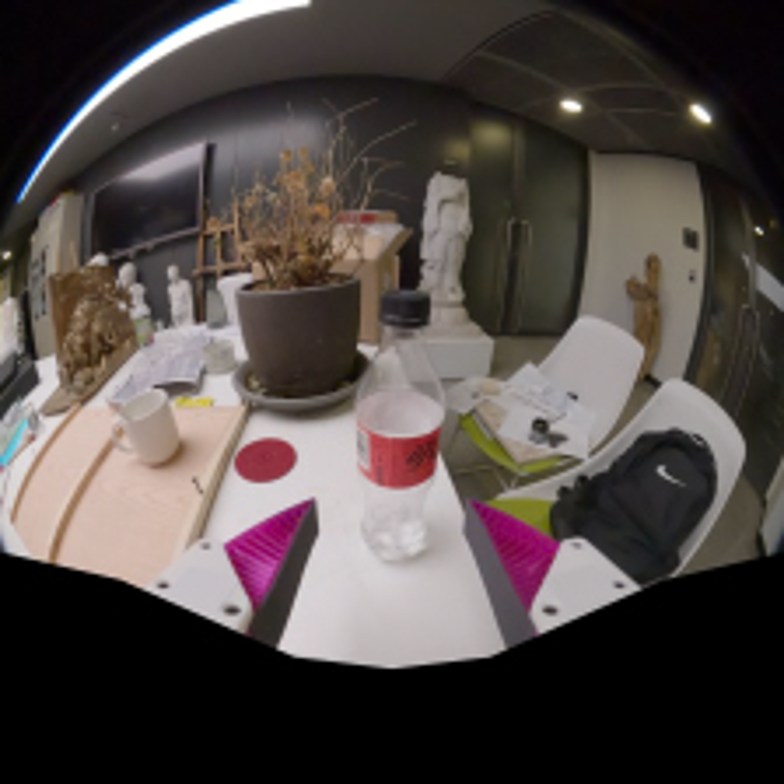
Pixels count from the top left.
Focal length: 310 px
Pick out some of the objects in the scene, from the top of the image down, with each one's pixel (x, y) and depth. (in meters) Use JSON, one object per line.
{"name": "white statue", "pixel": [446, 218], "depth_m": 1.883}
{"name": "white statue", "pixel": [180, 299], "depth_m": 1.899}
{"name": "white chair", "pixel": [596, 362], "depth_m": 0.916}
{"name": "clear plastic bottle", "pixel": [400, 400], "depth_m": 0.188}
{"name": "white mug", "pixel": [148, 418], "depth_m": 0.307}
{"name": "red round coaster", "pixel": [267, 460], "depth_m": 0.386}

